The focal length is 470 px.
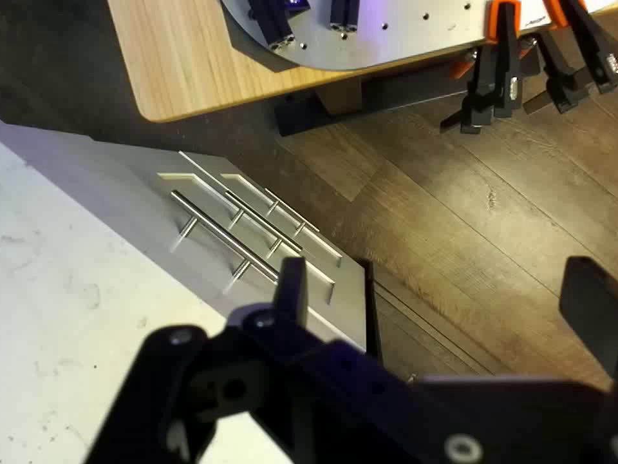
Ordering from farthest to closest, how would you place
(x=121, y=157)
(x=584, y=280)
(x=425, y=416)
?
(x=121, y=157) > (x=584, y=280) > (x=425, y=416)

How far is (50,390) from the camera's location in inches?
17.14

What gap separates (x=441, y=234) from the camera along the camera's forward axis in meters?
1.287

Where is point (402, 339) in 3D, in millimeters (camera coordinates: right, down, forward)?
(266, 306, 1331)

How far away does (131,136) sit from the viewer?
1295mm

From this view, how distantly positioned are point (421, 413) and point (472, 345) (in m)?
1.353

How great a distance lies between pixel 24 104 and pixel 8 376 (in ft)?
3.593

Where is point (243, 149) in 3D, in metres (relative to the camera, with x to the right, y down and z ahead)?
(-0.174, -0.222, 1.286)

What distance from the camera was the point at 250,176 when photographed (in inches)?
50.79

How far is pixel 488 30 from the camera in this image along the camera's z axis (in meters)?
0.449

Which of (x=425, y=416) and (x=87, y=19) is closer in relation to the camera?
(x=425, y=416)

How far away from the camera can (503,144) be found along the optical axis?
1.238m

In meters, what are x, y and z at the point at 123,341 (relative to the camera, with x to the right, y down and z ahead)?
(-0.159, 0.094, 0.424)

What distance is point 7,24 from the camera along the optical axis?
1.292 meters

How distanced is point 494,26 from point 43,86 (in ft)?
4.037

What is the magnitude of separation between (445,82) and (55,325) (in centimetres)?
101.8

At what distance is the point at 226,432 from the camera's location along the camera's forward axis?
420mm

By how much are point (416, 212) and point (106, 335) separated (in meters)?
0.990

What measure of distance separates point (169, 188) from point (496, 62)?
43.7 cm

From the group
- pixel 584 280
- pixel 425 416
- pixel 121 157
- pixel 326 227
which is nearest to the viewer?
pixel 425 416

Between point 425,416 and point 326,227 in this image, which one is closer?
point 425,416

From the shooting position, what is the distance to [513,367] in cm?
131.5
